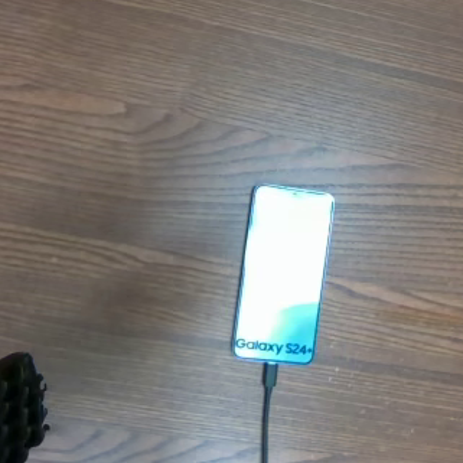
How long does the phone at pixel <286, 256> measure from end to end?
About 15.6 centimeters.
